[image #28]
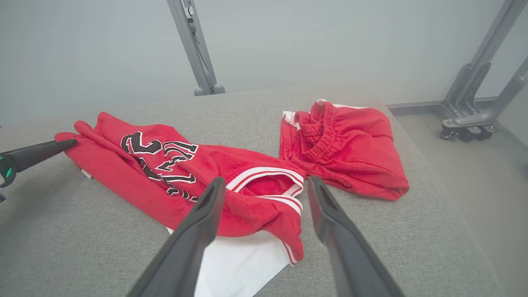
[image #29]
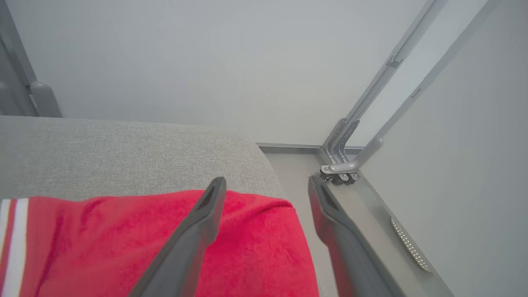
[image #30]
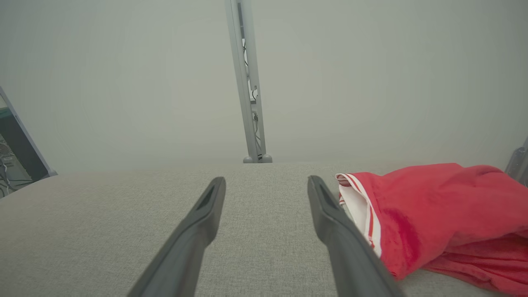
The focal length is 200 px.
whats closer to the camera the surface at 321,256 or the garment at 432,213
the garment at 432,213
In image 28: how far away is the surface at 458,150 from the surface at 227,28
about 1057 millimeters
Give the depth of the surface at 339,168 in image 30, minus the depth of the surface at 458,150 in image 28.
-441 millimeters
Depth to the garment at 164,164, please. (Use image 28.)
about 265 millimeters
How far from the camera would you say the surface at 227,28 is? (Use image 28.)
about 622 millimeters
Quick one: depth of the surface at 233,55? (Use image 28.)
about 681 millimeters
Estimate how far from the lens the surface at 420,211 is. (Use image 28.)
about 219 millimeters
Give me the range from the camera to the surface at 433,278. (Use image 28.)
about 179 millimeters
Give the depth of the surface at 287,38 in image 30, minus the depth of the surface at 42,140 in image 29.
383 millimeters
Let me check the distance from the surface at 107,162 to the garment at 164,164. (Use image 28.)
about 90 millimeters
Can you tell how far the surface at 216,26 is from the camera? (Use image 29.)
about 457 millimeters
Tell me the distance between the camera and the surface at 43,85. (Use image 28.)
about 689 millimeters
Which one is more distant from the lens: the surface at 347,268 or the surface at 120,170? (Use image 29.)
the surface at 120,170
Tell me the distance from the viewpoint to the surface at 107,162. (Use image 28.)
about 278 millimeters
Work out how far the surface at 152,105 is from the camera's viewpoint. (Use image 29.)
about 563 millimeters
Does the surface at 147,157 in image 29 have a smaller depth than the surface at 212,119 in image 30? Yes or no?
yes
